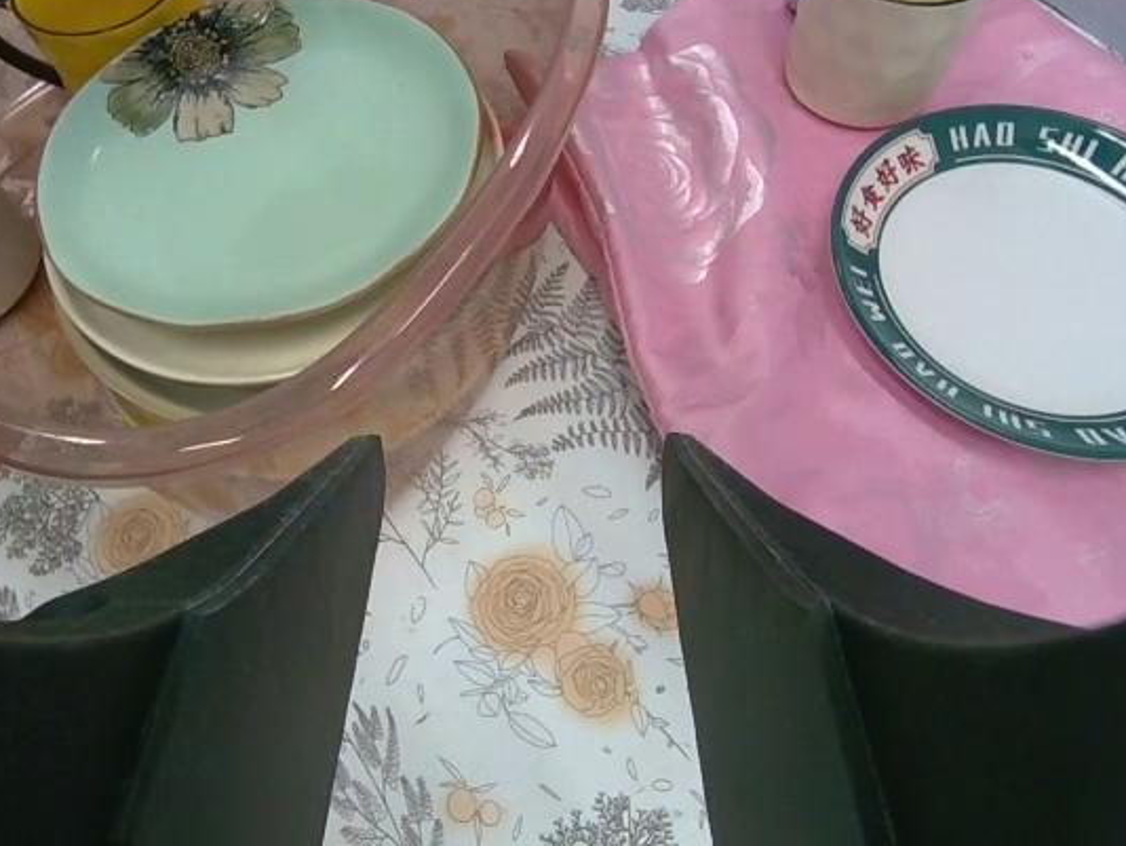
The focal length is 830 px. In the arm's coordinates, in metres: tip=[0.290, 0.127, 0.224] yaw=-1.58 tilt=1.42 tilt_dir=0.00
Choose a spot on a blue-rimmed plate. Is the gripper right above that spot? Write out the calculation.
Blue-rimmed plate: at (1017, 245)
Spot straight below the gripper: (539, 674)
Gap right in the image ≈ 0.237 m
Gap up in the image ≈ 0.196 m
Image right, in the arm's axes = (cos(yaw), sin(yaw)) = (cos(-1.58), sin(-1.58)) = (-0.009, -1.000)
Image up, in the arm's axes = (-sin(yaw), cos(yaw)) = (1.000, -0.009)
Move = gap right × image right + gap up × image up = 0.237 × (-0.009, -1.000) + 0.196 × (1.000, -0.009) = (0.194, -0.239) m
Goal = tip + move = (0.290, 0.127) + (0.194, -0.239) = (0.484, -0.112) m
Distance to move = √(0.194² + (-0.239)²) = 0.308 m
Lined up (within 0.02 m)? 0.308 ≥ 0.02, so no
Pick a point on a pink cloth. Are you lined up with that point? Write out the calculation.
Pink cloth: at (692, 197)
Spot straight below the gripper: (539, 674)
Gap right in the image ≈ 0.079 m
Gap up in the image ≈ 0.230 m
Image right, in the arm's axes = (cos(yaw), sin(yaw)) = (cos(-1.58), sin(-1.58)) = (-0.009, -1.000)
Image up, in the arm's axes = (-sin(yaw), cos(yaw)) = (1.000, -0.009)
Move = gap right × image right + gap up × image up = 0.079 × (-0.009, -1.000) + 0.230 × (1.000, -0.009) = (0.229, -0.081) m
Goal = tip + move = (0.290, 0.127) + (0.229, -0.081) = (0.519, 0.046) m
Distance to move = √(0.229² + (-0.081)²) = 0.243 m
Lined up (within 0.02 m)? 0.243 ≥ 0.02, so no
